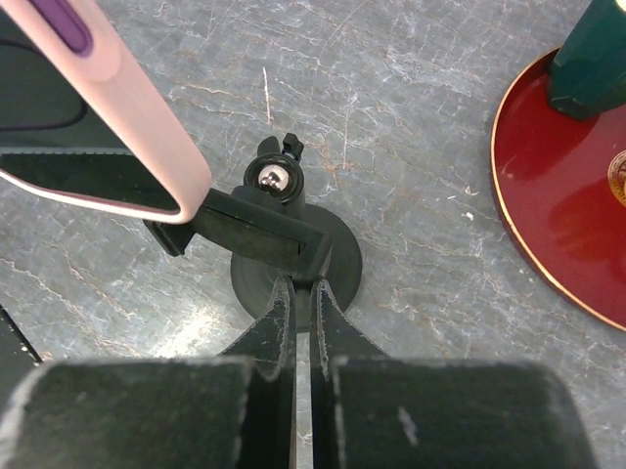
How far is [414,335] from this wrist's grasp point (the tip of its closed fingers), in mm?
198

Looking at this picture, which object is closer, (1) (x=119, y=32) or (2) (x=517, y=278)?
(2) (x=517, y=278)

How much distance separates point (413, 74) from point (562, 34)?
0.169 metres

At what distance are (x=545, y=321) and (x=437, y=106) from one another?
22.2cm

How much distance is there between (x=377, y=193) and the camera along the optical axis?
13.92 inches

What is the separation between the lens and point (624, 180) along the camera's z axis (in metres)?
0.344

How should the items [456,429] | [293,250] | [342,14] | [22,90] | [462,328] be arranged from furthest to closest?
[342,14], [462,328], [293,250], [22,90], [456,429]

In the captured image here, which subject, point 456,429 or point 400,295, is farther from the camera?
point 400,295

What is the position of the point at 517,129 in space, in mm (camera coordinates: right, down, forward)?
(198, -101, 364)

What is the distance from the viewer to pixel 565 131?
1.192 ft

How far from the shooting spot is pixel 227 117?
38.3 cm

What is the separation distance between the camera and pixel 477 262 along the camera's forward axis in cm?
33.2

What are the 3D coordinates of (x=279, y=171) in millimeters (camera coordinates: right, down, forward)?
(-15, -29, 177)

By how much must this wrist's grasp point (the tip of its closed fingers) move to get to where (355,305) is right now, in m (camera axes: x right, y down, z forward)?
(0.039, 0.039, 0.175)

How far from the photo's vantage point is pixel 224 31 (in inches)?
16.35

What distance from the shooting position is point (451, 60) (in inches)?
15.57

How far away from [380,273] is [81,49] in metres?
0.299

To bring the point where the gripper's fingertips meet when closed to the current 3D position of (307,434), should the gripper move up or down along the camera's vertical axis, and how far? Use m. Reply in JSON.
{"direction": "down", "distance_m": 0.028}

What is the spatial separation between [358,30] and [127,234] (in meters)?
0.316

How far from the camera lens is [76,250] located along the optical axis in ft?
1.135

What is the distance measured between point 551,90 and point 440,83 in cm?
10.1

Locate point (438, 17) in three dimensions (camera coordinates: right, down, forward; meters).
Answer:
(0.139, -0.238, 0.413)

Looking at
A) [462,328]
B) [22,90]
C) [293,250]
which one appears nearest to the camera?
[22,90]

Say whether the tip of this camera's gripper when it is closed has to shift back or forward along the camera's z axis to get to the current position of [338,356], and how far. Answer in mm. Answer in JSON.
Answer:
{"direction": "back", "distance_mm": 71}

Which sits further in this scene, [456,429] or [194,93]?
[194,93]

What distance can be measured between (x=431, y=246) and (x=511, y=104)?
0.534ft

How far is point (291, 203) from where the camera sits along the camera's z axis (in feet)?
0.579
